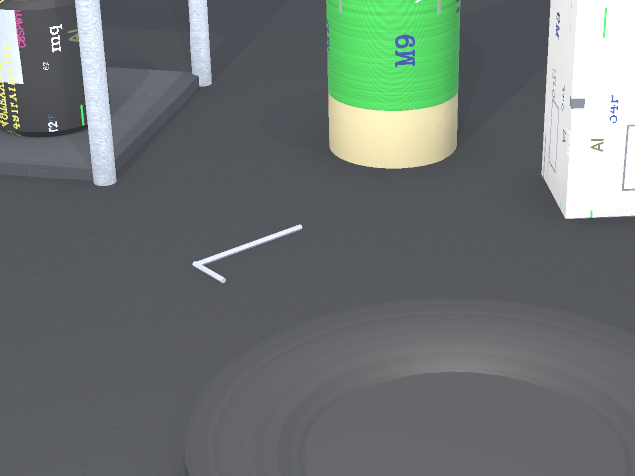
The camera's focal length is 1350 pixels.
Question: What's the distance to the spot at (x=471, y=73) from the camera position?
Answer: I'd say 1064mm.

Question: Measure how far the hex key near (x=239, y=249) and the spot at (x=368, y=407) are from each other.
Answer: It comes to 188mm.

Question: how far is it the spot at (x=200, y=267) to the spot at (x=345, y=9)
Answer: Close to 208mm.

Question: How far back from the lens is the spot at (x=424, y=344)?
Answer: 660mm.

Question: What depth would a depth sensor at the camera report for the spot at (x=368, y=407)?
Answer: It's about 621mm away.

